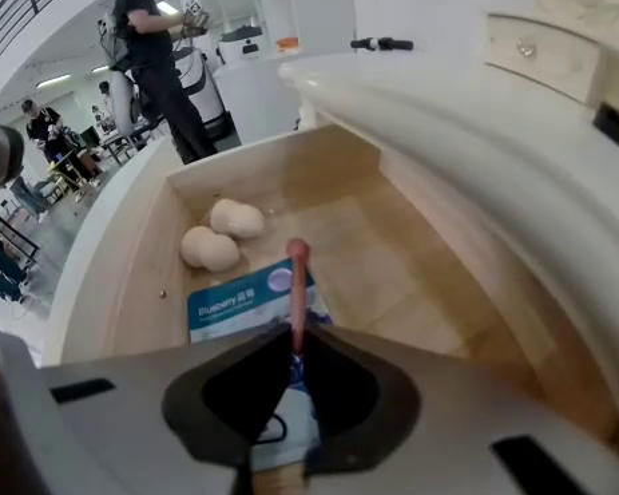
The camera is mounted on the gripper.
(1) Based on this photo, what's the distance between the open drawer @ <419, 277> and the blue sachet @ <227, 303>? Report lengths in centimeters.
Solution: 16.6 cm
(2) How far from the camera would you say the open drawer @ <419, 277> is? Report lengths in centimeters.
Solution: 16.2 cm
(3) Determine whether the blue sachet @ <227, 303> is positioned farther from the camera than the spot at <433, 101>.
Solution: yes
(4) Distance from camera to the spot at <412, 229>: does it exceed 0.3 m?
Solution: no
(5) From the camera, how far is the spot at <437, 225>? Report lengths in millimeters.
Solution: 182 mm
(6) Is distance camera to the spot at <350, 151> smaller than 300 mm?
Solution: yes
